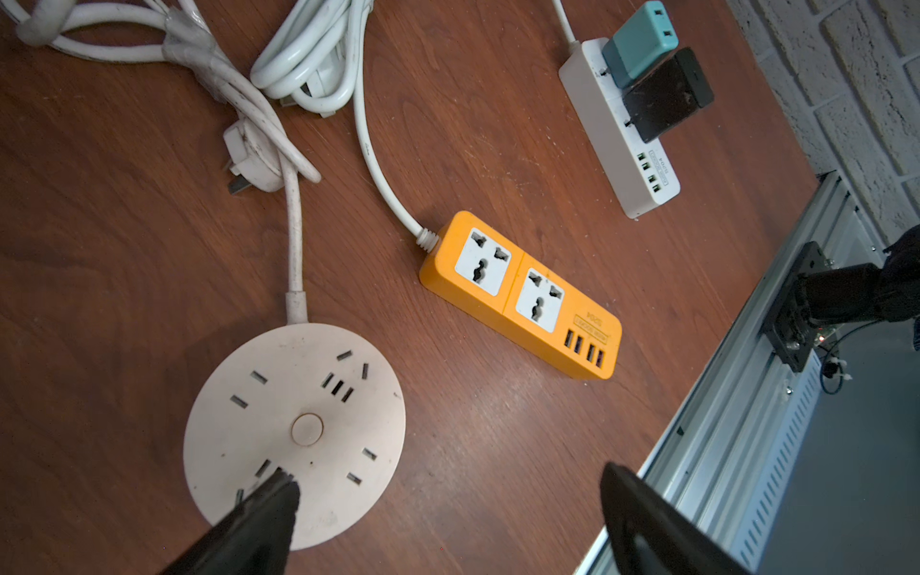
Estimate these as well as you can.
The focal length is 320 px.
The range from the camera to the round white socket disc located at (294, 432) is 15.5 cm.
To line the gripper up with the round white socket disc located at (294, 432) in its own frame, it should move 7.7 cm left and 3.8 cm down.
